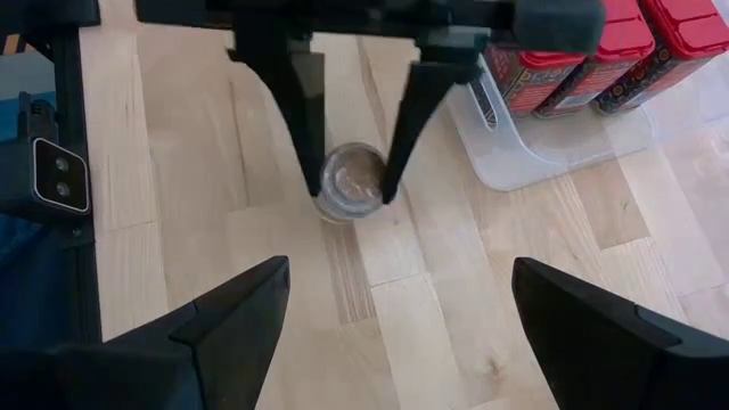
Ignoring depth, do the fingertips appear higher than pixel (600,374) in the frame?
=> yes
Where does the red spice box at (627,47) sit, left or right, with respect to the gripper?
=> right
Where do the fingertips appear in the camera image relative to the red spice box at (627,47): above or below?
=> below
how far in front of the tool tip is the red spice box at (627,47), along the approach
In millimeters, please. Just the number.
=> 162
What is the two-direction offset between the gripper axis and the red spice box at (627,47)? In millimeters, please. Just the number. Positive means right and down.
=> [159, -69]
